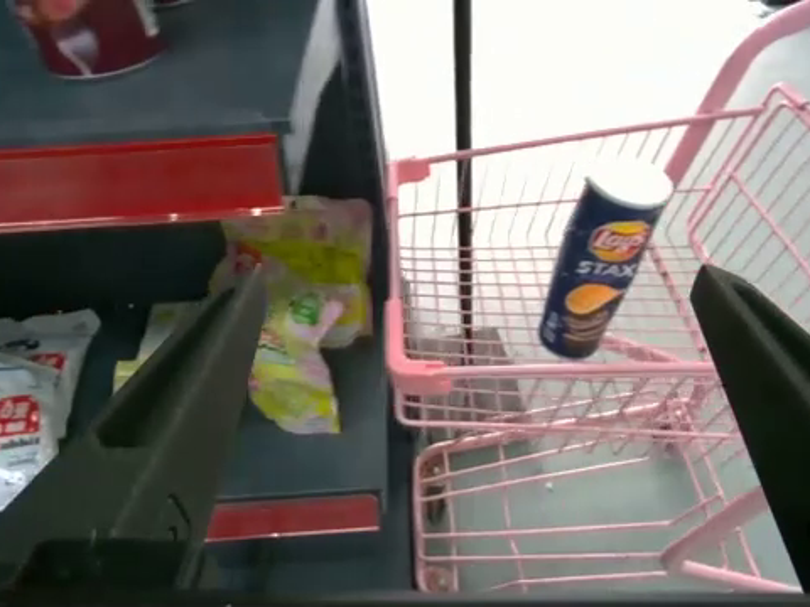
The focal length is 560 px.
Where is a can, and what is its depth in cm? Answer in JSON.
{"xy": [626, 194], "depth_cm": 43.6}
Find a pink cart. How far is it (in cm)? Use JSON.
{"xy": [589, 486], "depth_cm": 101.6}
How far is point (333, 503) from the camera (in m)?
0.552
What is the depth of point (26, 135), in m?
0.260
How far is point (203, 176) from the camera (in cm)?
26.5
